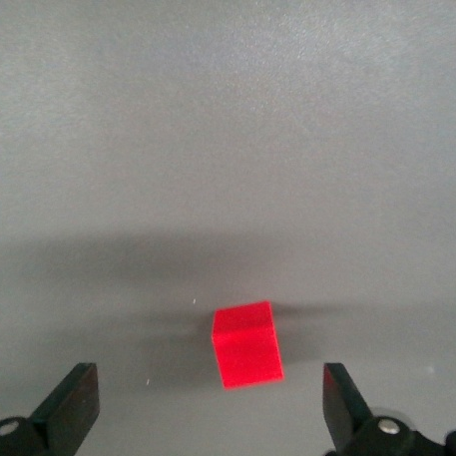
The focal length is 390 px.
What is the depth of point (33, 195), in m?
0.23
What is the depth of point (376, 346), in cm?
25.0
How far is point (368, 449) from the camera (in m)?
0.10
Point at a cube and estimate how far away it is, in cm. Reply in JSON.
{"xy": [246, 345], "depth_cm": 20.5}
